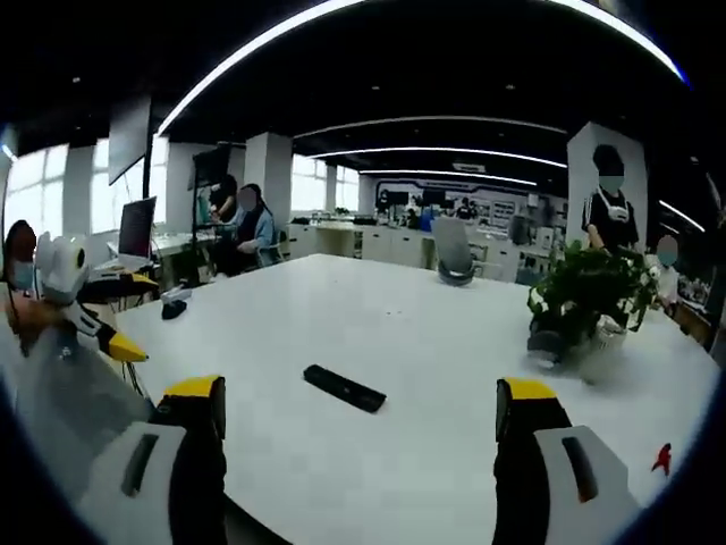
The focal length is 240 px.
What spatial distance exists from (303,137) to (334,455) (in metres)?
5.33

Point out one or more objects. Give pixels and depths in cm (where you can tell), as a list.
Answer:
- potted green plant (584, 298)
- remote (344, 387): 36.2 cm
- computer mouse (172, 309): 54.2 cm

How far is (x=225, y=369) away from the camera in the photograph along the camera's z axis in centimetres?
38.1

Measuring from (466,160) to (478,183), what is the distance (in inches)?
23.39

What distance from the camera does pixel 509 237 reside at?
268.5cm

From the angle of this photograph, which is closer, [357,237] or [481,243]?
[481,243]

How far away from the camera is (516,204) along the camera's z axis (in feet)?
14.20

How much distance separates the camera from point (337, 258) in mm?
1339

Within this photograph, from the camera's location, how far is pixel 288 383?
37.4 cm

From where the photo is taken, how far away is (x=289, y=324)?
0.58m

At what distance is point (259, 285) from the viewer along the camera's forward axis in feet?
2.82

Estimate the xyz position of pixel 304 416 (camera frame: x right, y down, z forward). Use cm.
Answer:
(-8.4, 21.3, 30.4)

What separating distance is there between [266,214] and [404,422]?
2.29 meters

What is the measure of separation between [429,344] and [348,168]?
5904mm

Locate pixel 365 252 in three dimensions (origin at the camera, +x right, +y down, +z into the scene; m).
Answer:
(0.064, -0.267, 3.102)

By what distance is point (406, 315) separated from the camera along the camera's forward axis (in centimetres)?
66.0

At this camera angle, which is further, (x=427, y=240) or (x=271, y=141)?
(x=271, y=141)

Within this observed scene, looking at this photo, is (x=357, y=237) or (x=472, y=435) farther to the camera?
(x=357, y=237)
